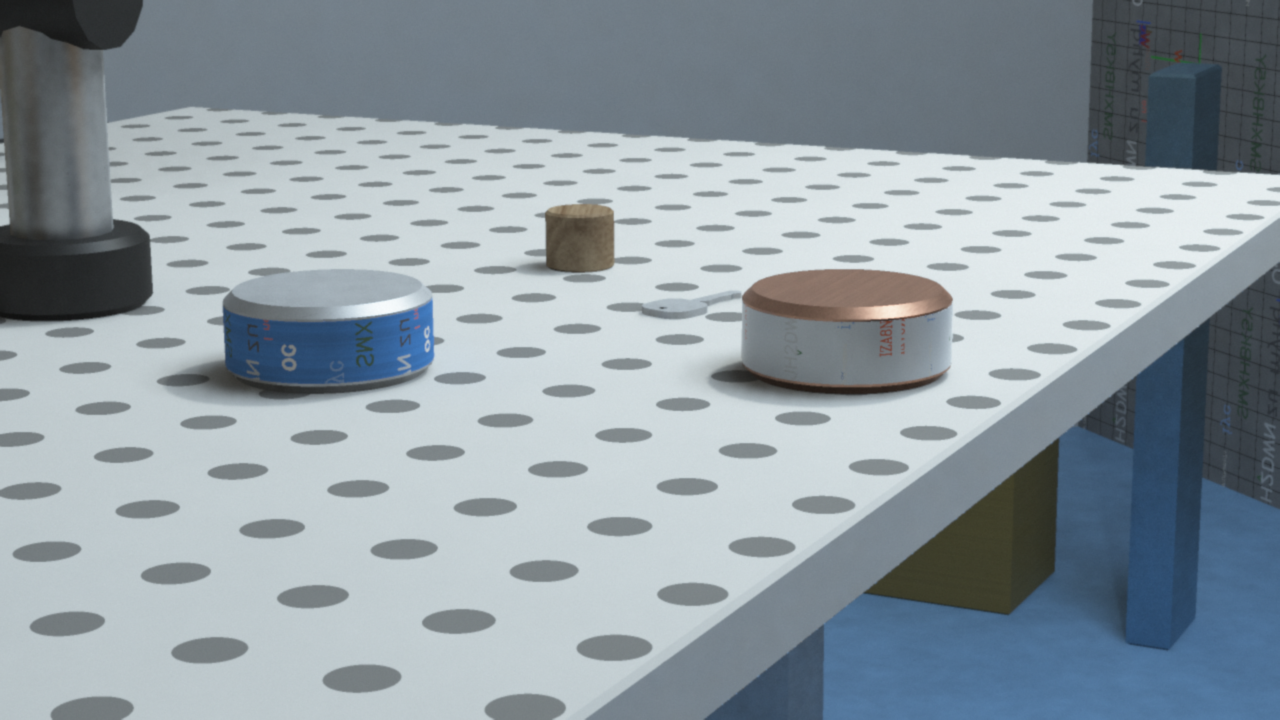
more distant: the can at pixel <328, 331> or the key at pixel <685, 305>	The key.
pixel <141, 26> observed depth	136.3in.
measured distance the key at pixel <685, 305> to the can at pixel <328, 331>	8.2in.
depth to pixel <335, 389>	37.2in.
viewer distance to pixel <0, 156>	62.0in.
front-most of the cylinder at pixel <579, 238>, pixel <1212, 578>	The cylinder at pixel <579, 238>.
